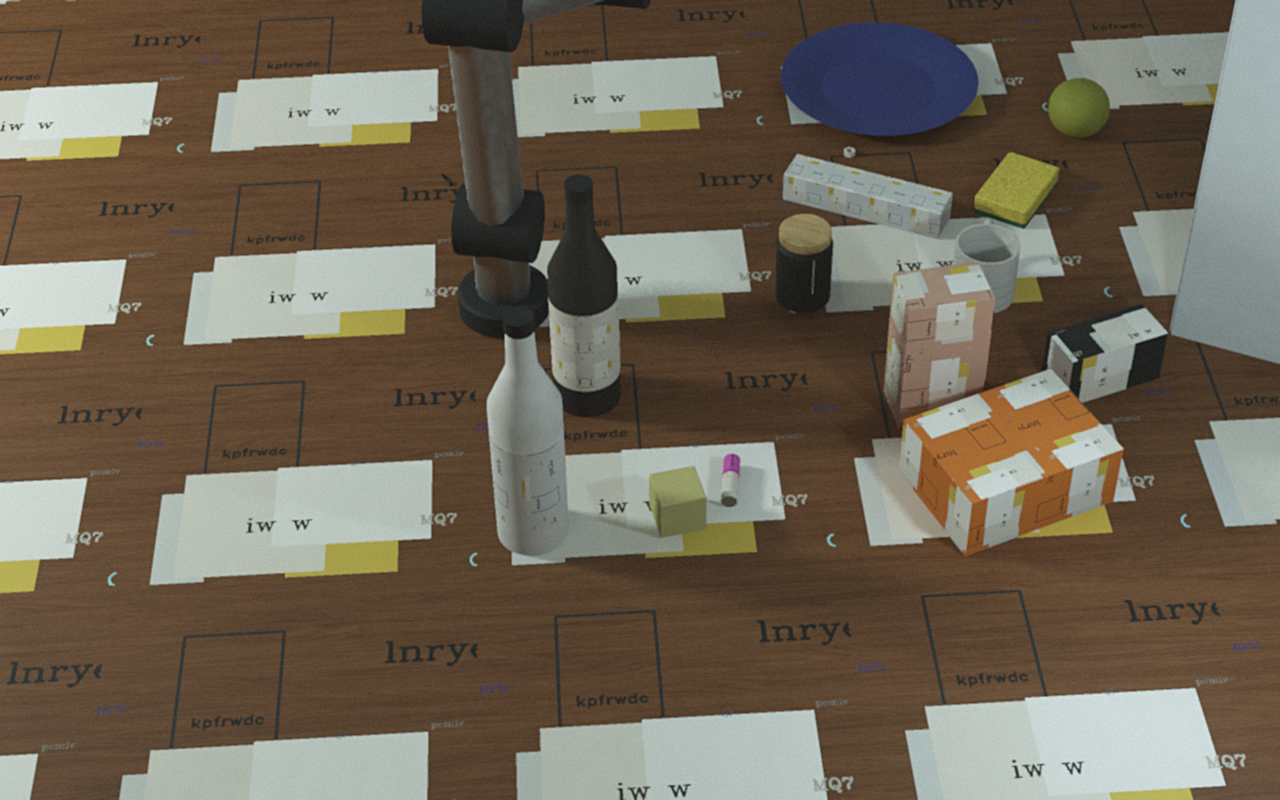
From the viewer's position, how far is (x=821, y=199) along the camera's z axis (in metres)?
2.701

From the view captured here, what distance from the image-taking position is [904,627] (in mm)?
2209

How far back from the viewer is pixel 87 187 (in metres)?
2.768

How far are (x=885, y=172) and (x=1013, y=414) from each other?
0.547m

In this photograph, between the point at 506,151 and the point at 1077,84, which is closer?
the point at 506,151

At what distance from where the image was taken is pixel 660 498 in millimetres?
2278

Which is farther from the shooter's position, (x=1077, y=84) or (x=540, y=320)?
(x=1077, y=84)

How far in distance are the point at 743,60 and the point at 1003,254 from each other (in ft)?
1.818

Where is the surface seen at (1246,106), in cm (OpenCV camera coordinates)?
(64.1, -31.0, 229.5)

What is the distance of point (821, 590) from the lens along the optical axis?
7.373 feet

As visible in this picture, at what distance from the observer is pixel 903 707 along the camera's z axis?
2.134m

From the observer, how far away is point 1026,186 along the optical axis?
269.6cm

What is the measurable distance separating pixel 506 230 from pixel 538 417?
358mm

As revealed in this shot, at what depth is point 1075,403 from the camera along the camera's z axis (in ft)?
7.646

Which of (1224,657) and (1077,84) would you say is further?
(1077,84)

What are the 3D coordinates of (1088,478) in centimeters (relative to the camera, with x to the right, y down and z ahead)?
(47.2, 8.3, 228.6)

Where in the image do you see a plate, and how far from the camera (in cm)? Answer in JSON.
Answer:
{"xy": [879, 78], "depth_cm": 291.0}

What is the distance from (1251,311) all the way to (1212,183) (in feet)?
0.574
